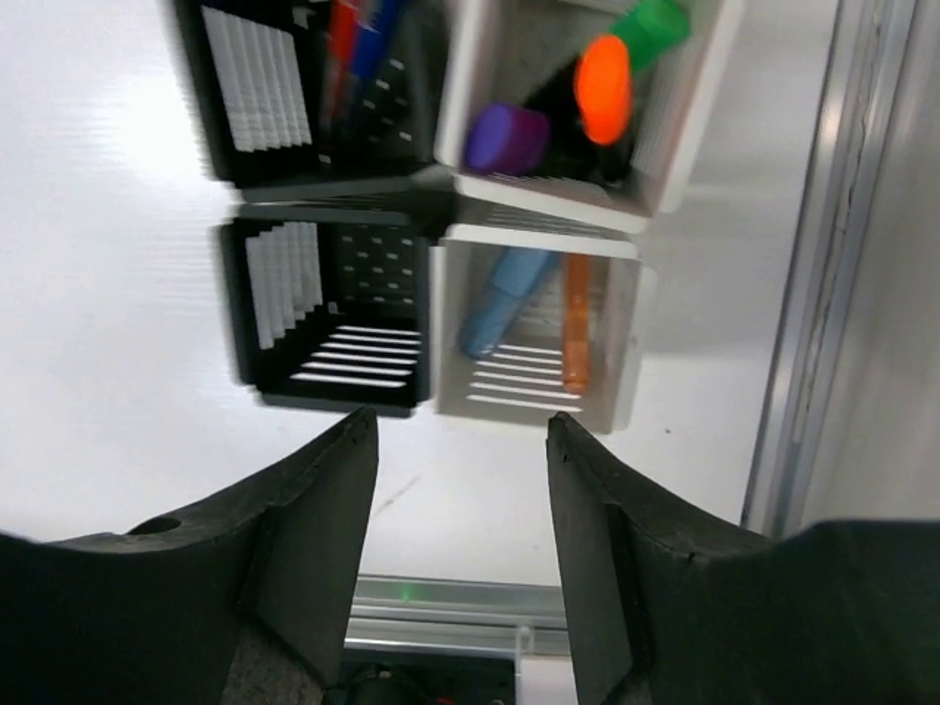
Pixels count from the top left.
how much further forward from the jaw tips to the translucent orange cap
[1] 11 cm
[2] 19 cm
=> 1
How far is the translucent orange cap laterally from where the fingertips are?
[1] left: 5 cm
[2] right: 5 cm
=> 2
